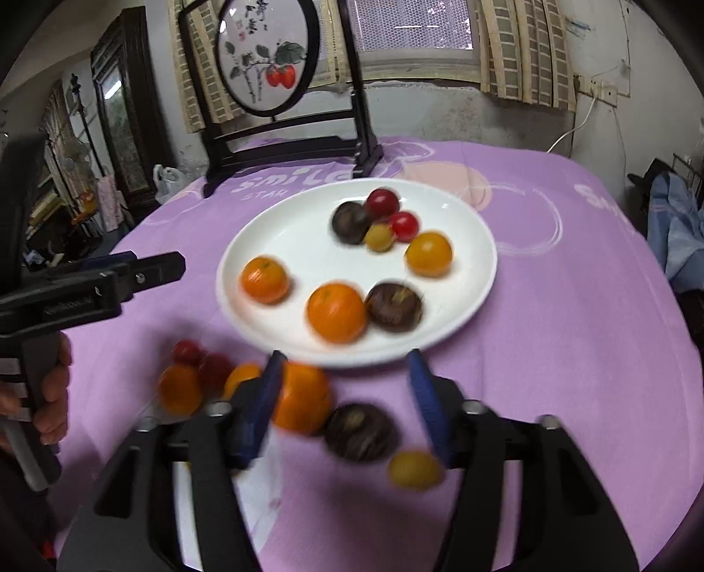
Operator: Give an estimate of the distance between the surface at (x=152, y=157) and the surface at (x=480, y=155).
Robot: I'd say 159.2 cm.
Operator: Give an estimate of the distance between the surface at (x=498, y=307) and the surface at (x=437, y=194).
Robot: I'd say 15.1 cm.
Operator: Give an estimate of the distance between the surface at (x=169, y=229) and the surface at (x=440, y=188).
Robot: I'd say 44.9 cm.
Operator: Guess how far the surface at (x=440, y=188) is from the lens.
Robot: The depth is 33.0 cm.
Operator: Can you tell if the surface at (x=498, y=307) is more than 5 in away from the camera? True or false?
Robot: True.
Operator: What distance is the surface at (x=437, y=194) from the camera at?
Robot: Estimated at 28.2 cm.
